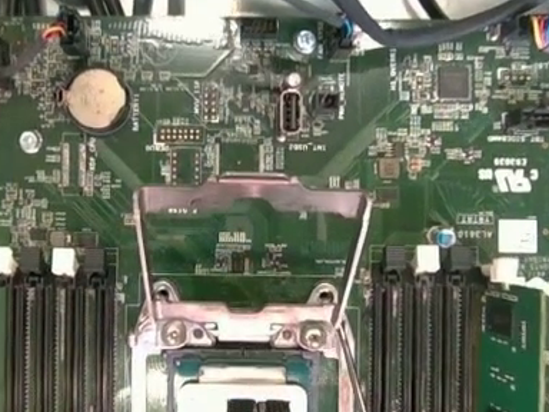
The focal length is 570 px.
**Which way should I push the green module to get it closer to the coin battery at column 97, row 100: left or right, from the camera's view?**
left

**Working left-to-right across the frame, which of the green module and the coin battery at column 97, row 100 gets handled last, the coin battery at column 97, row 100 or the green module?**
the green module

**If a level laser beam moves upward across the image from its bottom, which of the coin battery at column 97, row 100 or the green module does it cross first?**
the green module

